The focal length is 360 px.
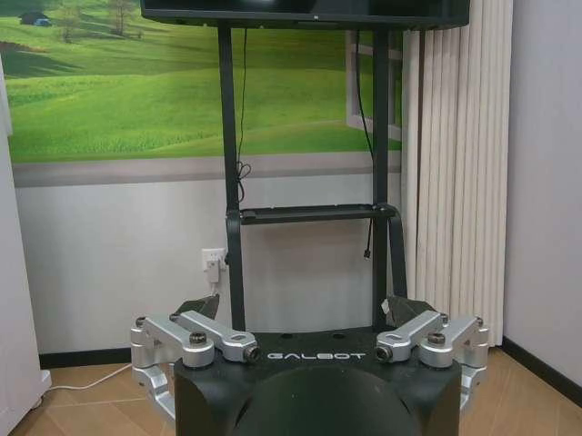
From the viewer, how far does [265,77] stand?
1.28 m

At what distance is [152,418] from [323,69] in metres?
1.30

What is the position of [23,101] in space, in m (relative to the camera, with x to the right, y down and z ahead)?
(-0.900, -0.406, 1.210)

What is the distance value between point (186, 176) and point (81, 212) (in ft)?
1.32

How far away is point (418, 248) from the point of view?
129.1 centimetres

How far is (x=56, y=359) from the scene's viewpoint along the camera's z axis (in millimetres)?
1358

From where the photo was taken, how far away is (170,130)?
1278 millimetres

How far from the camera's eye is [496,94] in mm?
1226

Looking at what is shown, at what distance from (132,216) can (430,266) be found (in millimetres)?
1108

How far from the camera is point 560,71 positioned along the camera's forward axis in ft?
3.54

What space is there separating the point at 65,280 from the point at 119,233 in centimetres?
27.1

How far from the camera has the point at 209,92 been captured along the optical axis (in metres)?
1.27

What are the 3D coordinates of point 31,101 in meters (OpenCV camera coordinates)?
(-0.874, -0.407, 1.213)

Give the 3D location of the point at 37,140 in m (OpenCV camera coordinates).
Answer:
(-0.867, -0.277, 1.233)

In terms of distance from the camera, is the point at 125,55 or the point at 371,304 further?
the point at 371,304

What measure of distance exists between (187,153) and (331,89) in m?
0.58

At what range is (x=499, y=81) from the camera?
1.22 m

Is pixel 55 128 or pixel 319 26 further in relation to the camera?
pixel 55 128

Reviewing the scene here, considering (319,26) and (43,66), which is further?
(43,66)

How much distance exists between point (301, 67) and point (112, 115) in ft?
2.28

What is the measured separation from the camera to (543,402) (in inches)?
43.26
